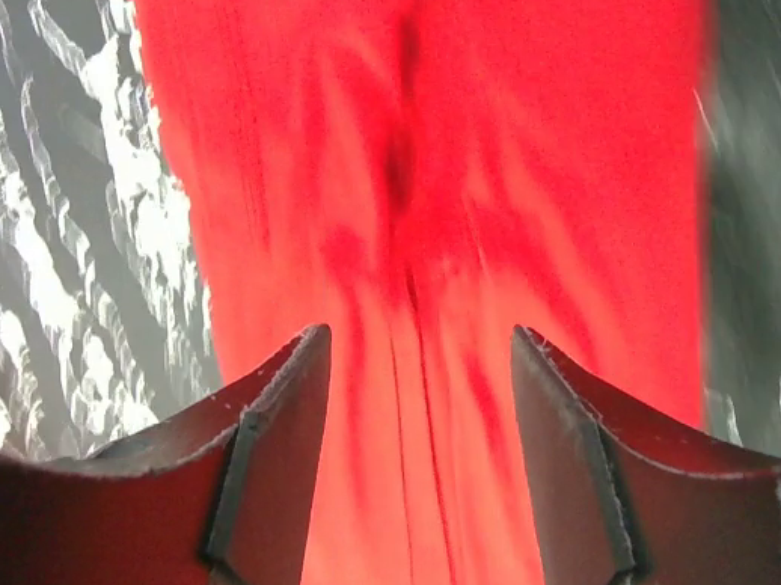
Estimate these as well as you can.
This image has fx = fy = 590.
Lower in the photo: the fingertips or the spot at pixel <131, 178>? the fingertips
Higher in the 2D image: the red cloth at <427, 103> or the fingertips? the red cloth at <427, 103>
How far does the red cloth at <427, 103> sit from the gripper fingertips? 130 millimeters
